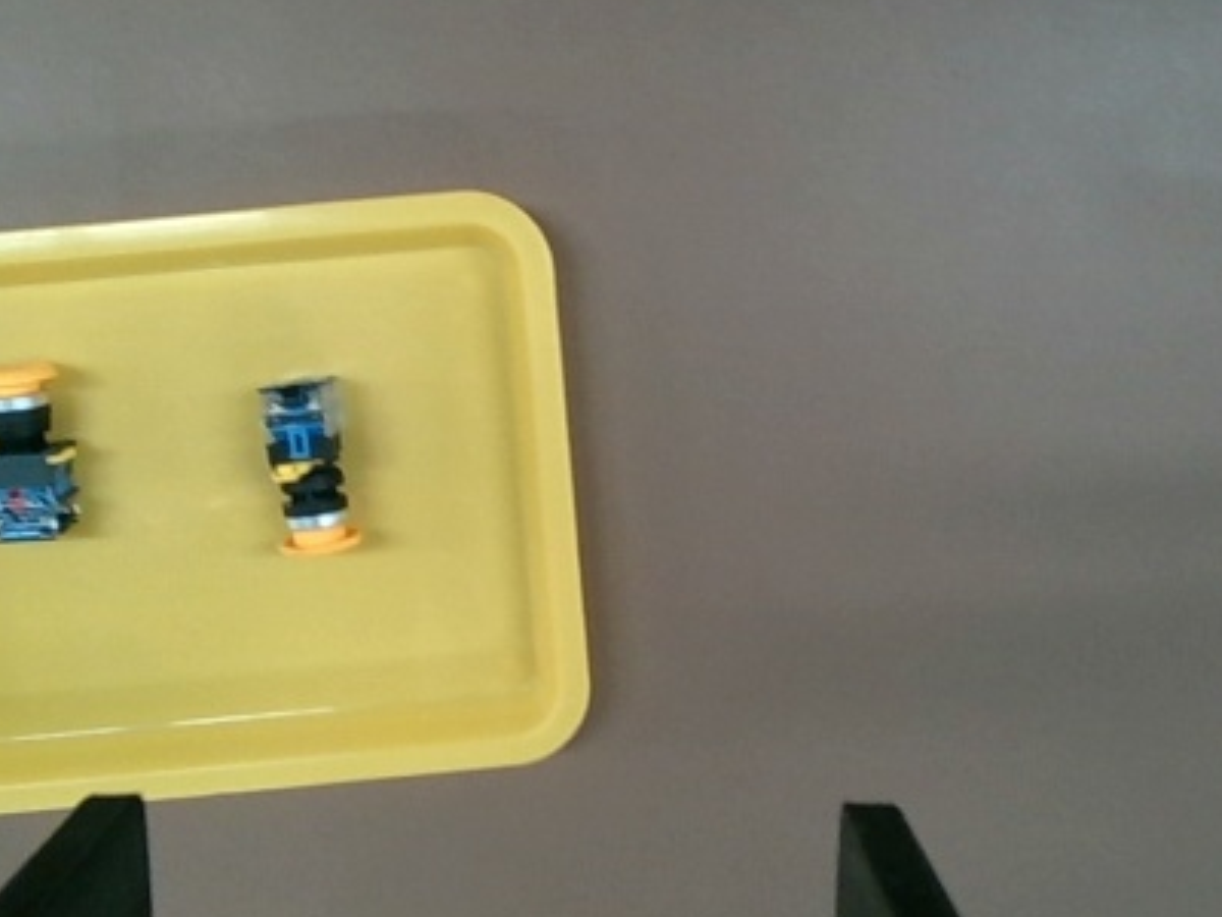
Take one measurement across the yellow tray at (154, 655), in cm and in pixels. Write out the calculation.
Actual size ≈ 26.4 cm
Opposite edges: (165, 221), (217, 790)
Size in pixels = sqrt((217 - 165)^2 + (790 - 221)^2) = 571 px
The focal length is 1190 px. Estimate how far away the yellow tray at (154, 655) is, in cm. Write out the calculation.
Distance from the camera = focal length * actual size / size in pixels = 1190 * 26.4 / 571 = 55.0 cm
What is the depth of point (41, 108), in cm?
53.1
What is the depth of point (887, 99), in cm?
54.6
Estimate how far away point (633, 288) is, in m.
0.552
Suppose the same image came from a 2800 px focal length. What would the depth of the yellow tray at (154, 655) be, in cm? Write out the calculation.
Distance from the camera = focal length * actual size / size in pixels = 2800 * 26.4 / 571 = 129.5 cm
